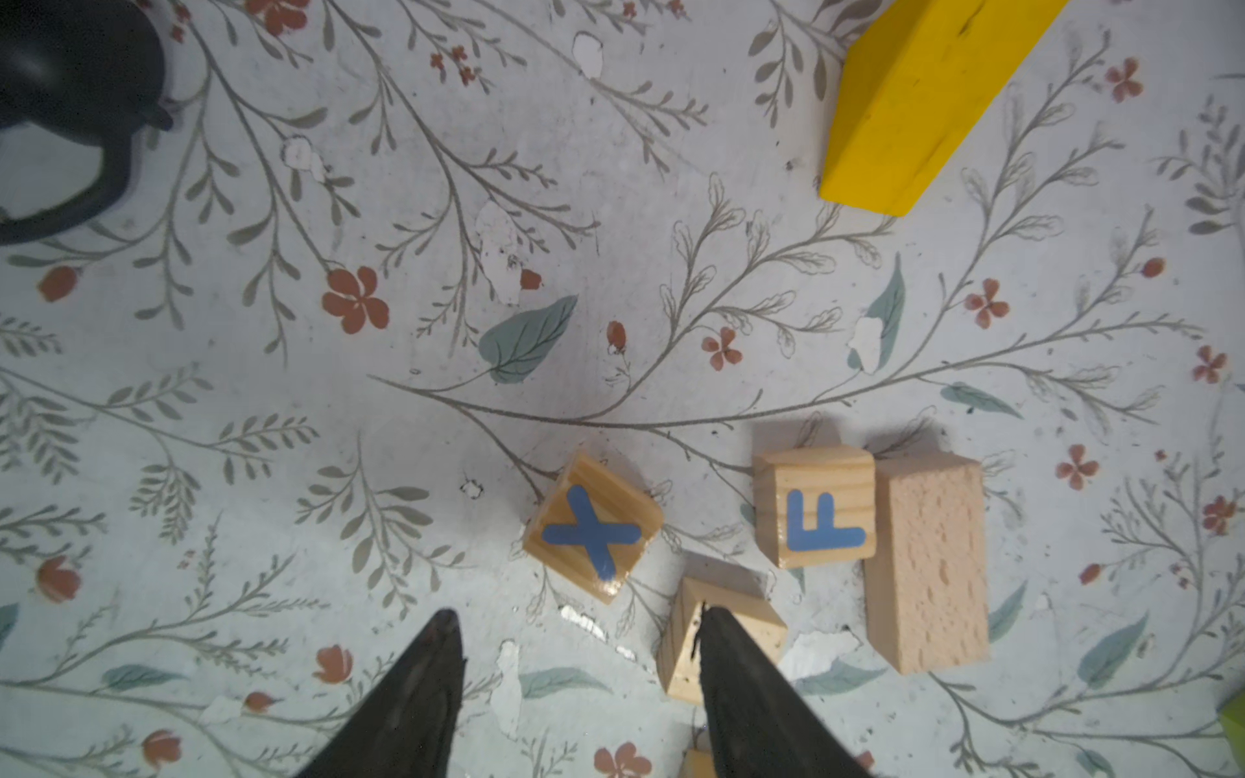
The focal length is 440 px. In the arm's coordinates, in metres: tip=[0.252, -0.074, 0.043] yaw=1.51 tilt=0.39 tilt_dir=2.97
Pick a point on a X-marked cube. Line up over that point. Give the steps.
X-marked cube: pixel (594, 525)
Where the gripper would land: (578, 569)
Gap right in the picture ≈ 0.004 m
Gap up in the picture ≈ 0.012 m
Picture right, in the arm's axes = (cos(yaw), sin(yaw)) = (cos(1.51), sin(1.51)) = (0.061, 0.998)
Picture up, in the arm's axes = (-sin(yaw), cos(yaw)) = (-0.998, 0.061)
Move = gap right × picture right + gap up × picture up = 0.004 × (0.061, 0.998) + 0.012 × (-0.998, 0.061) = (-0.012, 0.005) m
New position = tip + move = (0.252, -0.074) + (-0.012, 0.005) = (0.240, -0.069) m
Length of the move = √((-0.012)² + 0.005²) = 0.013 m
Lined up before the move (within 0.02 m)? 0.013 < 0.02, so yes
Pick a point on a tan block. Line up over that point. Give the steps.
Tan block: pixel (927, 609)
Where the gripper would land: (578, 569)
Gap right in the picture ≈ 0.106 m
Gap up in the picture ≈ -0.016 m
Picture right, in the arm's axes = (cos(yaw), sin(yaw)) = (cos(1.51), sin(1.51)) = (0.061, 0.998)
Picture up, in the arm's axes = (-sin(yaw), cos(yaw)) = (-0.998, 0.061)
Move = gap right × picture right + gap up × picture up = 0.106 × (0.061, 0.998) + (-0.016) × (-0.998, 0.061) = (0.022, 0.105) m
New position = tip + move = (0.252, -0.074) + (0.022, 0.105) = (0.274, 0.031) m
Length of the move = √(0.022² + 0.105²) = 0.107 m
Lined up before the move (within 0.02 m)? 0.107 ≥ 0.02, so no
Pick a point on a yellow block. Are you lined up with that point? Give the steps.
Yellow block: pixel (936, 58)
Where the gripper would land: (578, 569)
Gap right in the picture ≈ 0.087 m
Gap up in the picture ≈ 0.123 m
Picture right, in the arm's axes = (cos(yaw), sin(yaw)) = (cos(1.51), sin(1.51)) = (0.061, 0.998)
Picture up, in the arm's axes = (-sin(yaw), cos(yaw)) = (-0.998, 0.061)
Move = gap right × picture right + gap up × picture up = 0.087 × (0.061, 0.998) + 0.123 × (-0.998, 0.061) = (-0.117, 0.094) m
New position = tip + move = (0.252, -0.074) + (-0.117, 0.094) = (0.135, 0.020) m
Length of the move = √((-0.117)² + 0.094²) = 0.150 m
Lined up (within 0.02 m)? 0.150 ≥ 0.02, so no
